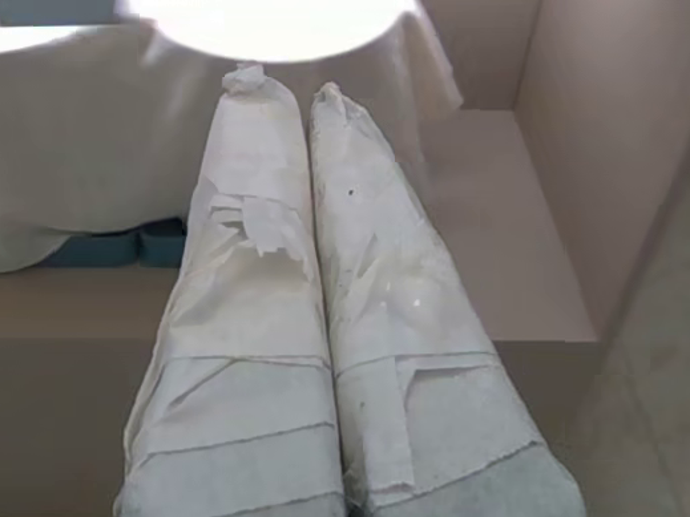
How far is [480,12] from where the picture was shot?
0.965 m

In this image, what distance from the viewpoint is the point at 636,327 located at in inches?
53.14

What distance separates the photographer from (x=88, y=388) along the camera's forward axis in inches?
32.56

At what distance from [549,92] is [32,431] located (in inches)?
25.23

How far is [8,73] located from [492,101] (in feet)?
1.931

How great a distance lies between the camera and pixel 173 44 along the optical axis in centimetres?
67.4

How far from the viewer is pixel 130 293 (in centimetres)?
80.7

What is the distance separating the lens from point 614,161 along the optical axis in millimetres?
775

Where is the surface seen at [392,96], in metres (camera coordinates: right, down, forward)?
(0.038, -0.137, 0.733)

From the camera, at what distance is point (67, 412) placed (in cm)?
85.5

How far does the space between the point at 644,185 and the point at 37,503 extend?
729 mm

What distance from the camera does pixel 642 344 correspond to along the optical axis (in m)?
1.333

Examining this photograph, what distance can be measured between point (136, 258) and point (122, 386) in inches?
4.83

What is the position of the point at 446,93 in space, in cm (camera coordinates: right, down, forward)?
(9.0, -15.3, 80.5)

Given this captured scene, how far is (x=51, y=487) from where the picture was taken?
0.960 metres

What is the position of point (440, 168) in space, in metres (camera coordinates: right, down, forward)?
(0.102, -0.101, 0.977)

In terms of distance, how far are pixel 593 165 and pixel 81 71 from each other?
18.36 inches
